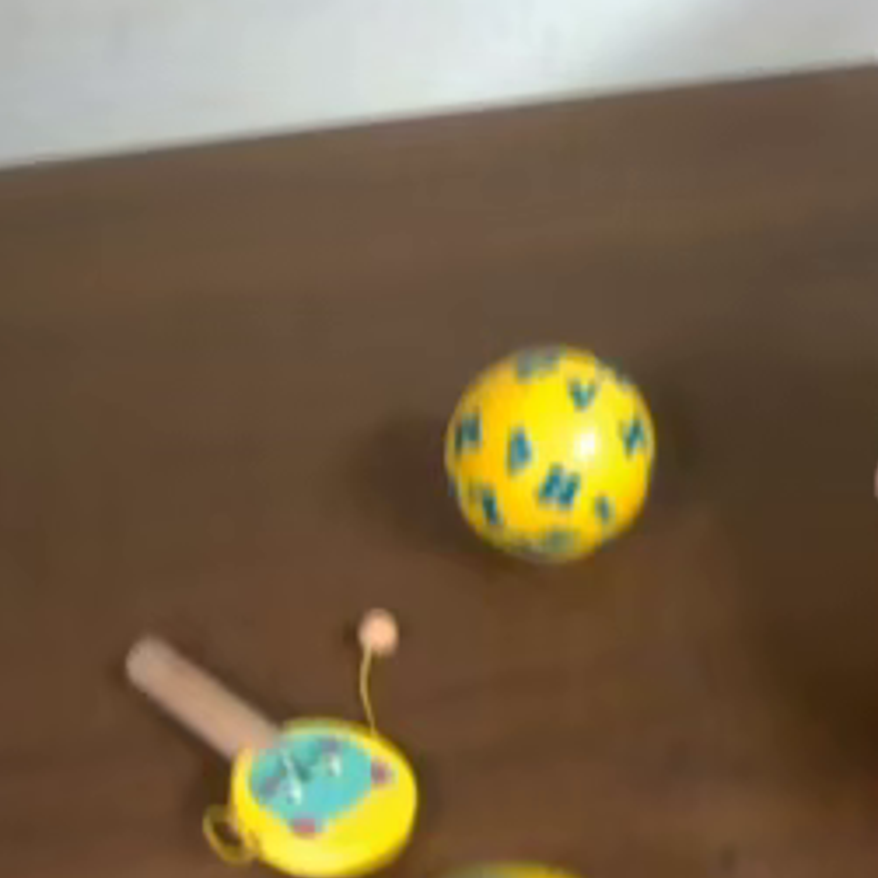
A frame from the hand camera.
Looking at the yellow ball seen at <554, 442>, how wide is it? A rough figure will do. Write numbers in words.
six centimetres
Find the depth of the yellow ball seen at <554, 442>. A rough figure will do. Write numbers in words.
thirty-four centimetres
